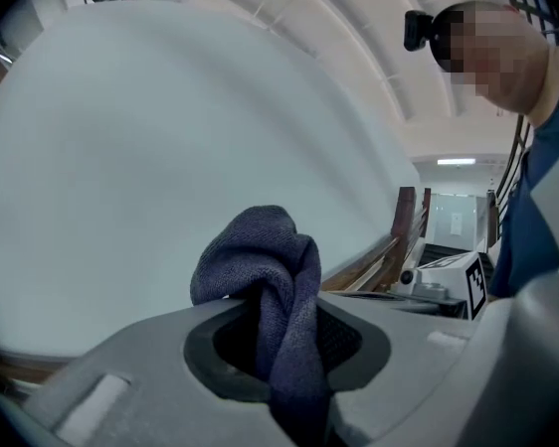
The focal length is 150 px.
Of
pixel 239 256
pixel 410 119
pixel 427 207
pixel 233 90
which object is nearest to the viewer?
pixel 239 256

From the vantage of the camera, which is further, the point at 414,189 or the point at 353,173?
the point at 414,189

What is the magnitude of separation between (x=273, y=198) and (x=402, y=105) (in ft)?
15.456

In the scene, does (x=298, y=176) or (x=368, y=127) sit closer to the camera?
(x=298, y=176)

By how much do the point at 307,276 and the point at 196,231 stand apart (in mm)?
306

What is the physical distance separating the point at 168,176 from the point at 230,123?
19.3cm

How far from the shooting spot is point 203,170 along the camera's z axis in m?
0.311

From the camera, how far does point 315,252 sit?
0.100 meters

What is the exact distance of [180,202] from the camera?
293mm

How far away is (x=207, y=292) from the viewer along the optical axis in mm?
85

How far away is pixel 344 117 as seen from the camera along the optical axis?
574 mm

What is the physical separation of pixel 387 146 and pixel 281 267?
130.9cm

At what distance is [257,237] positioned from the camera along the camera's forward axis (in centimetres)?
9.5

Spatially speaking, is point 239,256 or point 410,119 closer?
point 239,256

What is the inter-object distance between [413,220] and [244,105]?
4.824 feet

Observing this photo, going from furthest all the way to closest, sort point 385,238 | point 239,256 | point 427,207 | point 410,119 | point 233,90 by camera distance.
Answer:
point 410,119, point 427,207, point 385,238, point 233,90, point 239,256

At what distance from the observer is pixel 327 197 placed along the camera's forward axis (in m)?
0.553

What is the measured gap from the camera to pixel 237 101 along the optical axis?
321 mm

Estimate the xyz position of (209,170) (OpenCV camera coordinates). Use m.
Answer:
(-0.161, -0.121, 0.318)

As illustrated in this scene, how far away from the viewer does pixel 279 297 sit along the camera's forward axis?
0.084 m

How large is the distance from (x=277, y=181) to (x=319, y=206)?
199 mm

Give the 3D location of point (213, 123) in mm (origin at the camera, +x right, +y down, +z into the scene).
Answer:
(-160, -235, 303)

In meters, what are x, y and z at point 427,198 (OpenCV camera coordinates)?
(2.868, -0.486, 2.144)
